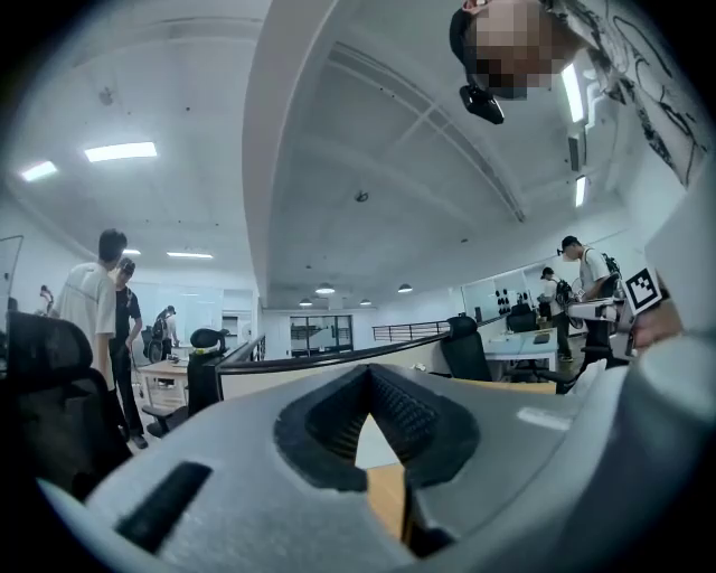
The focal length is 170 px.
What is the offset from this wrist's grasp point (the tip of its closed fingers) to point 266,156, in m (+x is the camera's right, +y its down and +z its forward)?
(-0.582, -0.818, 0.682)

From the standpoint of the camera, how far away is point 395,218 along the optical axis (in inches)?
149.17

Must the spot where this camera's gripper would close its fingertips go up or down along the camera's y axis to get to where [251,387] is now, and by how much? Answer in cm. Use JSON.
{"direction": "down", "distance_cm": 37.4}

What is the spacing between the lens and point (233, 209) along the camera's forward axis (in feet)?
9.66

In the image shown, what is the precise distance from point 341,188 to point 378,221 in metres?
1.28

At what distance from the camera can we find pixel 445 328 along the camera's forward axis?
18.557ft

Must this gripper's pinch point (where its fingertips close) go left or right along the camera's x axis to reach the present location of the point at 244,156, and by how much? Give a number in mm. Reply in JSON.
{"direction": "left", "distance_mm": 714}

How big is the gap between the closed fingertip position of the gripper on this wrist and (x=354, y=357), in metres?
0.81

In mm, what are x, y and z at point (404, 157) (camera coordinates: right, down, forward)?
(657, -1999, 2273)

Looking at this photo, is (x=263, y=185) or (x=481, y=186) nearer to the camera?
(x=263, y=185)

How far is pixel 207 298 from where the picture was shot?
374.2 cm

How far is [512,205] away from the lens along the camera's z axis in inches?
117.57

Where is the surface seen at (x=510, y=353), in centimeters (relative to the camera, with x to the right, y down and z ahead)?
(132.0, 62.3, 116.3)

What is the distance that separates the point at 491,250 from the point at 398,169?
3968 mm

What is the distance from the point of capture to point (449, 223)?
4.06 meters

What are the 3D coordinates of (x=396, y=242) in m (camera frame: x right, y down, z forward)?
(0.997, -1.219, 4.857)

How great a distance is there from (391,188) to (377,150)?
2.793 feet

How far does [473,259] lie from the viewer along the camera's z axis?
4.90 metres

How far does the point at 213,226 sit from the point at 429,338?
496.9 centimetres

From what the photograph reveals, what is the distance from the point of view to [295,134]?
173.5 centimetres

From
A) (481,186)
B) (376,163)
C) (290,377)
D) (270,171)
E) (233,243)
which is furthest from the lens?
(233,243)

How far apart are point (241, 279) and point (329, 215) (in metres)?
3.30

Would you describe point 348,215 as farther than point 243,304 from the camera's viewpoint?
No

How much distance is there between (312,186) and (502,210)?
4648 millimetres

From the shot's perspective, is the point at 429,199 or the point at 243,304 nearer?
the point at 429,199

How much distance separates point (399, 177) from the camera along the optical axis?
2669 millimetres

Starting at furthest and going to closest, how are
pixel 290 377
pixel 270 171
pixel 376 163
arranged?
pixel 376 163 > pixel 270 171 > pixel 290 377
